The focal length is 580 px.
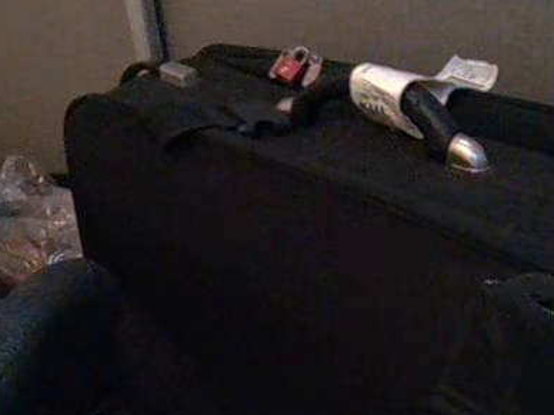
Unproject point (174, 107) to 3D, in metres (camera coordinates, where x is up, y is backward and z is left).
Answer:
(0.087, -0.518, 0.091)

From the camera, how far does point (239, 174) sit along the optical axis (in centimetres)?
46.3

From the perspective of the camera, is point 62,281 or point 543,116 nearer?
point 62,281

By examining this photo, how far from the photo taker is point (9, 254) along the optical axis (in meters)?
0.870

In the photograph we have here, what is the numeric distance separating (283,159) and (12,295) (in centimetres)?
36.1

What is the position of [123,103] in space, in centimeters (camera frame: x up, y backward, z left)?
(9.7, -54.8, 14.4)

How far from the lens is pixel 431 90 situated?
1.541ft

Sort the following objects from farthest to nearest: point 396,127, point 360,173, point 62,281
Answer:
point 396,127
point 360,173
point 62,281

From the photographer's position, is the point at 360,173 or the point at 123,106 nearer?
the point at 360,173

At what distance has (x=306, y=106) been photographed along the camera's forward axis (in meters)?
0.507

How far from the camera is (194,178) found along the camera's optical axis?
501mm

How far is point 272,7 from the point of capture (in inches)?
29.04

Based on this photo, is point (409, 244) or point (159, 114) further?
point (159, 114)

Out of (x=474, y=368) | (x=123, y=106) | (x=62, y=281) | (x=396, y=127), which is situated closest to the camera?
(x=62, y=281)

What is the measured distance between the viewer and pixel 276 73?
59.2 centimetres

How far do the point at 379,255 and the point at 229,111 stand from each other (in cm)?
20.2

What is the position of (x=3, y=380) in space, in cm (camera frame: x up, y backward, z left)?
(-1.9, -6.3, 3.1)

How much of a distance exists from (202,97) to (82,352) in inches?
19.60

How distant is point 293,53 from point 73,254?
470 millimetres

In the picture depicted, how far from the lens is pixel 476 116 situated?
481mm

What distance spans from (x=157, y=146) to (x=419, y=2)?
0.318 metres

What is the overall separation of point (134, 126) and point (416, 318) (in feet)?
0.999

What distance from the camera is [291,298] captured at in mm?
468
